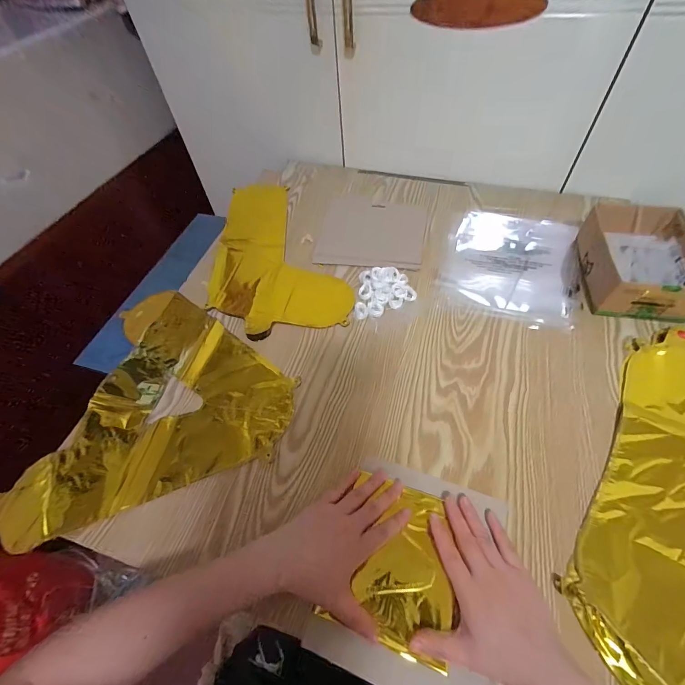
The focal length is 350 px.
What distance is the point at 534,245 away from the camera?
0.618m

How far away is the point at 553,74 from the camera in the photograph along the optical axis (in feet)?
1.983

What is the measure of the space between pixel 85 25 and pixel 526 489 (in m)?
1.447

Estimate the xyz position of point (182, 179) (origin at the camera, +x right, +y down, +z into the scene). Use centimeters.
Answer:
(-49.1, -49.9, 106.5)

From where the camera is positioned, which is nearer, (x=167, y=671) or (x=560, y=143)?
(x=167, y=671)

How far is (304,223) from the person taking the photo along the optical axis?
0.715 meters

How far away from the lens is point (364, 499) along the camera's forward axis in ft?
1.279

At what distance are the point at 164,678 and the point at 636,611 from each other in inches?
24.19

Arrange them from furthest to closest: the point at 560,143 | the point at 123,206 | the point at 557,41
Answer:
the point at 123,206
the point at 560,143
the point at 557,41

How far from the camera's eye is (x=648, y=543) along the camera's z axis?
1.163 feet

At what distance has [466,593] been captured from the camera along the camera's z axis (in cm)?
32.6

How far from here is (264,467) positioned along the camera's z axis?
1.413 ft

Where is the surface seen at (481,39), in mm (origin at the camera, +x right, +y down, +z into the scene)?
(237, -517, 594)

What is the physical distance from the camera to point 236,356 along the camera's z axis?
20.57 inches

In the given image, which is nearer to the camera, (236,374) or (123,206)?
(236,374)

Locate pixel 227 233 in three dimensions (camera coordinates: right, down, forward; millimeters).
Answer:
(-227, -214, 686)

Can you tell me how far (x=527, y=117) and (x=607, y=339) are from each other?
45.2 centimetres

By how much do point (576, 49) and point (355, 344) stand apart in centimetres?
60.7

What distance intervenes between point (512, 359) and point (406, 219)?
1.171 feet

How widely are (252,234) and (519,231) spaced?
50.6 centimetres

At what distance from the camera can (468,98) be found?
26.31 inches

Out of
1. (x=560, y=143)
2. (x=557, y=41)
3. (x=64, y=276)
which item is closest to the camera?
(x=557, y=41)
